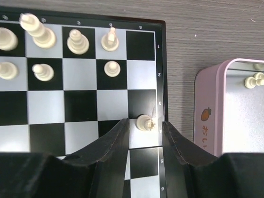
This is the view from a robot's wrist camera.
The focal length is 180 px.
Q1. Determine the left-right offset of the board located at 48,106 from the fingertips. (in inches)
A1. 3.7 inches to the left.

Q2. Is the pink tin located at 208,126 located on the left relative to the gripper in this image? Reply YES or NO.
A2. NO.

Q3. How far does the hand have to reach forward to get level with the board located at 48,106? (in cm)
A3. 2.8 centimetres.

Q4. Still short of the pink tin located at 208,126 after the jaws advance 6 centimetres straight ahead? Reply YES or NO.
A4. NO.

